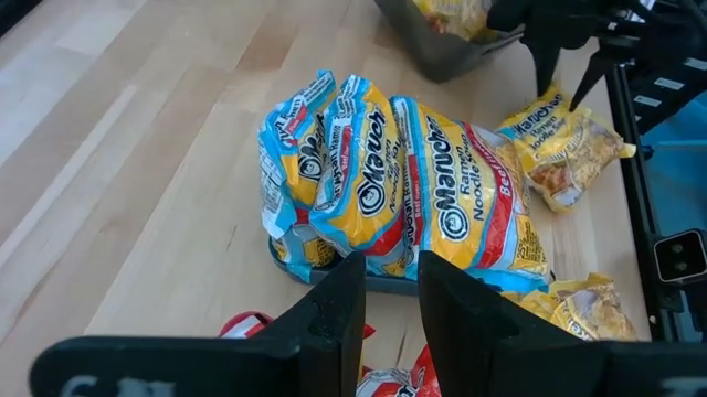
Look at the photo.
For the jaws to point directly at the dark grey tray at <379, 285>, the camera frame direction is down.
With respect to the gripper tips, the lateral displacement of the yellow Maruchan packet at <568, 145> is 0.213 metres right.
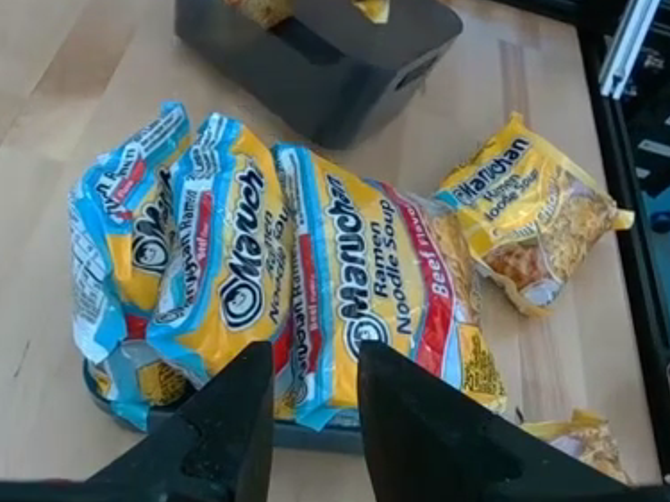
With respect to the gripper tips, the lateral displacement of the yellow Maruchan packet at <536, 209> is 0.187 metres right.
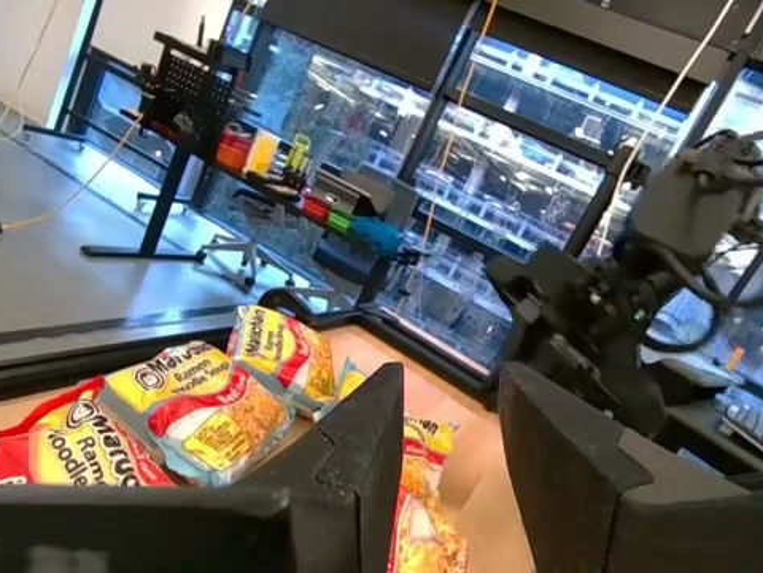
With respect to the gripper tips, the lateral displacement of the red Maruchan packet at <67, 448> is 0.187 metres left.
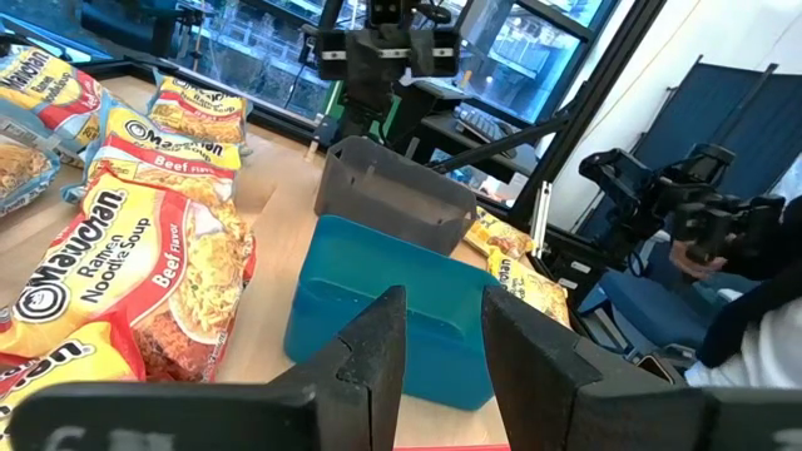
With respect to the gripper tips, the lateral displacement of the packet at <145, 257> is 0.168 metres left.
